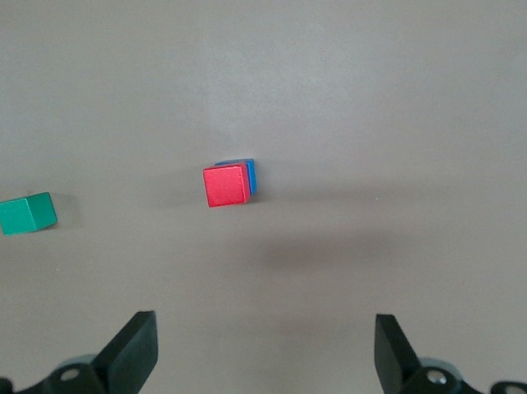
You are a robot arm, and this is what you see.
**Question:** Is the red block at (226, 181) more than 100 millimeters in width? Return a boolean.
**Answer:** False

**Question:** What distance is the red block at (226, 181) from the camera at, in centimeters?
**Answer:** 46.2 centimeters or so.

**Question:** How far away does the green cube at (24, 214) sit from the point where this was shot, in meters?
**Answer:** It's about 0.529 meters away.

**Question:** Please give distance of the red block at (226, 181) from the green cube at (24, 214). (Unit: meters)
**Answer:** Around 0.315 meters.

